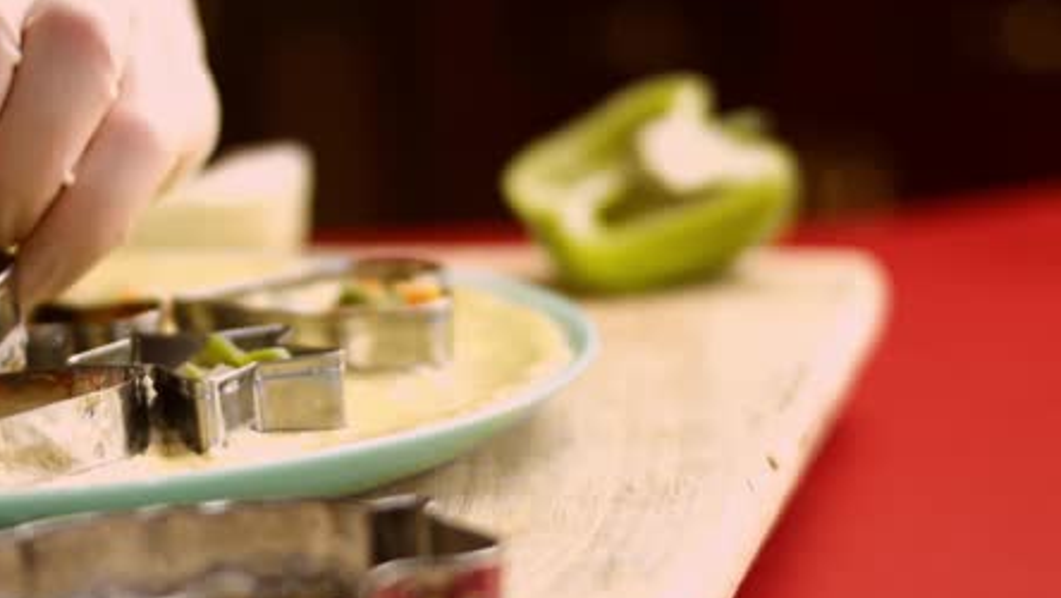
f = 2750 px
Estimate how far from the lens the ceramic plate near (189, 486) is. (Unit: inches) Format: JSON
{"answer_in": 22.1}
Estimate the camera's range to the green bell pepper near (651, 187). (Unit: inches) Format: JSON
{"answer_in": 37.8}
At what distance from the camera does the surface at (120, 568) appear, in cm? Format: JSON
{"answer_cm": 51.2}
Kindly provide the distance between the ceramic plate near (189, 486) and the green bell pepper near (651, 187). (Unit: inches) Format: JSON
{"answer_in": 17.0}
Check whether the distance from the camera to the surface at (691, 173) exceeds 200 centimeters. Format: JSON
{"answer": false}
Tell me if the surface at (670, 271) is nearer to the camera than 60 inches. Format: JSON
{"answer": true}
